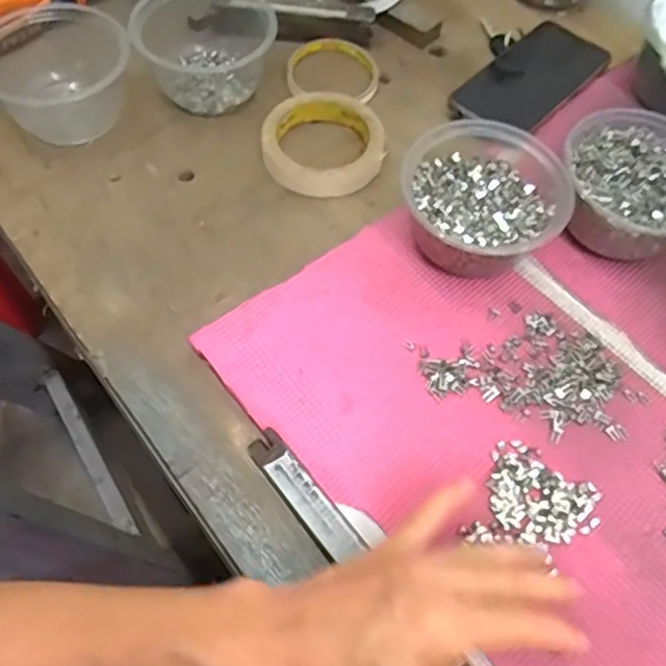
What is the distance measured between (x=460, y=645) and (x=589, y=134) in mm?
376

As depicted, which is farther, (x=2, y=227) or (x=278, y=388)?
(x=2, y=227)

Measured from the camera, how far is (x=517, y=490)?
0.386 meters

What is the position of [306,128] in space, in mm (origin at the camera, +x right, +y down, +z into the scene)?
(-23, -174, 543)

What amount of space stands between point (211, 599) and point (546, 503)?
0.672 feet

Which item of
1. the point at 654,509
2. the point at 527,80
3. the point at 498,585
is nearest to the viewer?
the point at 498,585

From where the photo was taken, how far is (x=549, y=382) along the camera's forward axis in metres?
0.424

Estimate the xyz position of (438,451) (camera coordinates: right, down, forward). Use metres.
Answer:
(0.066, 0.074, 0.398)

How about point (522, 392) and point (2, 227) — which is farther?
point (2, 227)

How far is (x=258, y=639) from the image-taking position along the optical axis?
281 mm

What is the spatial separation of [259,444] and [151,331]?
119 mm

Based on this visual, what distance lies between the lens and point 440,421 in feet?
1.337

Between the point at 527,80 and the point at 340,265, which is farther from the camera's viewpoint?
the point at 527,80

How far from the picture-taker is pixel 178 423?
40.7 centimetres

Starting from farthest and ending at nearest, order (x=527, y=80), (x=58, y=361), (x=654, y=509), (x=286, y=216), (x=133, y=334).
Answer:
(x=58, y=361) > (x=527, y=80) > (x=286, y=216) > (x=133, y=334) > (x=654, y=509)

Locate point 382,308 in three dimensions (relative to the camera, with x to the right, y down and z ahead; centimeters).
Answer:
(3.5, -1.7, 45.1)

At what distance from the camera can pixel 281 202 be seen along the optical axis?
0.501 meters

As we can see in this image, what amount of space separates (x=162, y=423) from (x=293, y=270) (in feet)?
0.468

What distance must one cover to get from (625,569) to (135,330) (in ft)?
1.133

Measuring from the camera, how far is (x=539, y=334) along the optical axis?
17.45 inches

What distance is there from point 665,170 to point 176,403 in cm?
39.4

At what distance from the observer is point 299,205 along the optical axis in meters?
0.504

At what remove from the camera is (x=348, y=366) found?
425mm
